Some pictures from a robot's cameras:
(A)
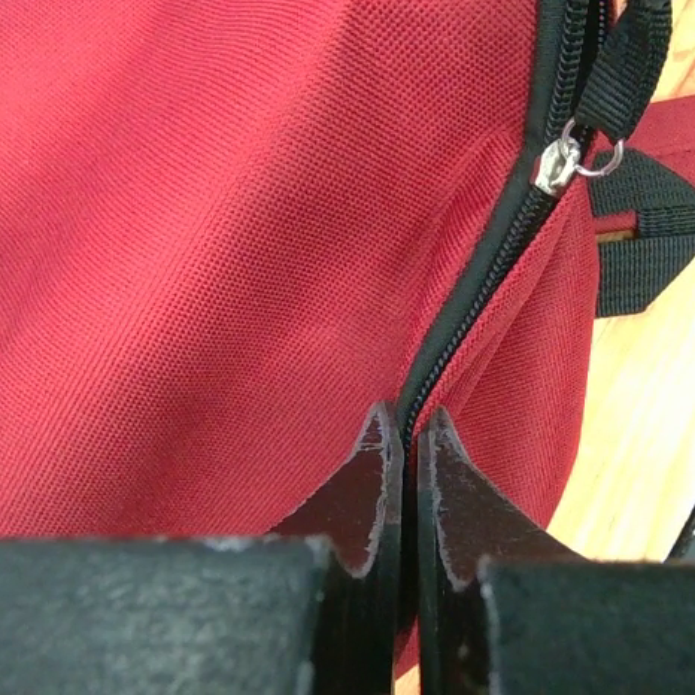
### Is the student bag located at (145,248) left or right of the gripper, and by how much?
About 5.5 centimetres to the left.

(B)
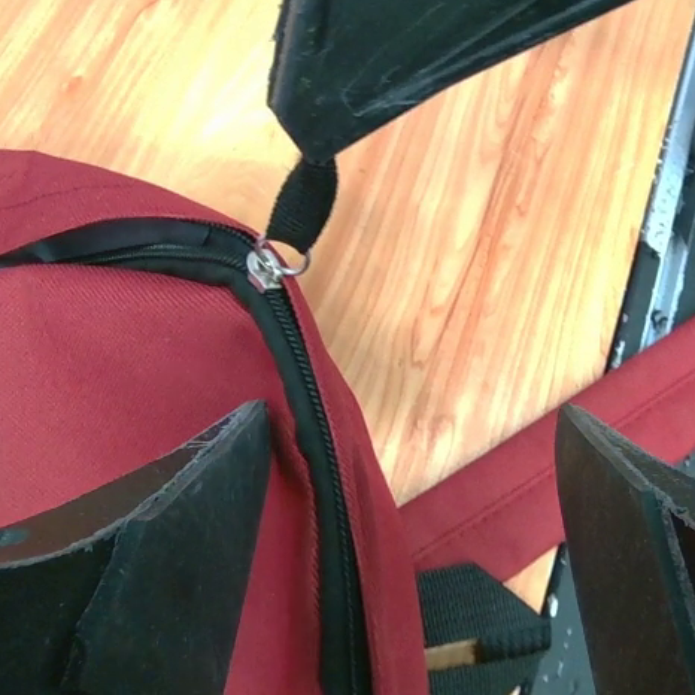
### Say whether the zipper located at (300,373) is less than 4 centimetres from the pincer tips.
Yes.

